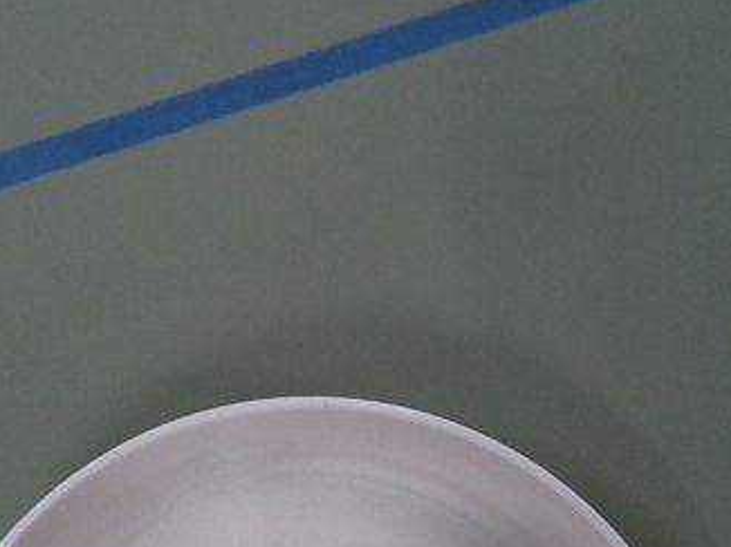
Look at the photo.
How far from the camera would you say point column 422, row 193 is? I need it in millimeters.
Depth: 293 millimetres.
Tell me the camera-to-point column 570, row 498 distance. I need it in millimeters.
255 millimetres from the camera.
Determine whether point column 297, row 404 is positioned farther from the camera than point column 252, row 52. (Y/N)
N
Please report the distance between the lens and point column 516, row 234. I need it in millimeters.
It's about 292 millimetres away.
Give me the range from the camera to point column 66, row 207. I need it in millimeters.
It's 288 millimetres away.
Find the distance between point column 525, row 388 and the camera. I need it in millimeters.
Close to 286 millimetres.
